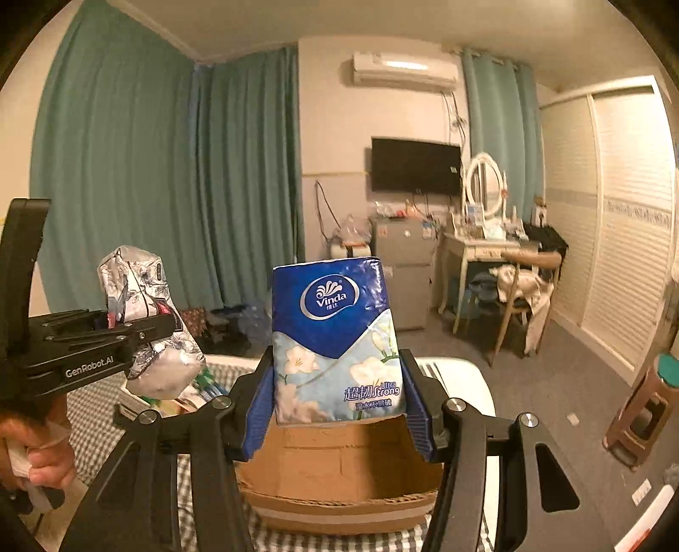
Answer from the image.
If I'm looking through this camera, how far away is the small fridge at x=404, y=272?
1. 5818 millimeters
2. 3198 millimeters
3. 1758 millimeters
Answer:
3. 1758 millimeters
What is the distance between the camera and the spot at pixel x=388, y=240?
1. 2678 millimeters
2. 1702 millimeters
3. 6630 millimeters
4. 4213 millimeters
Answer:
2. 1702 millimeters
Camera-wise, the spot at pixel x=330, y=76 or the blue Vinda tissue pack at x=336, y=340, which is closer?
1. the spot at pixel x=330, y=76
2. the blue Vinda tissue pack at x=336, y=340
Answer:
2. the blue Vinda tissue pack at x=336, y=340
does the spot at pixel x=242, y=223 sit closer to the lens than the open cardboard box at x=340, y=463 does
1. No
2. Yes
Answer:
1. No
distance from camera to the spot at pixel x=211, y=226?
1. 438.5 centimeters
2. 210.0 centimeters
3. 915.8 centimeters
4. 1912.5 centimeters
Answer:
2. 210.0 centimeters
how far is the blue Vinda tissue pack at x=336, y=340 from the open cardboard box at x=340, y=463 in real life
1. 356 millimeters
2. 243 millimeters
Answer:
1. 356 millimeters
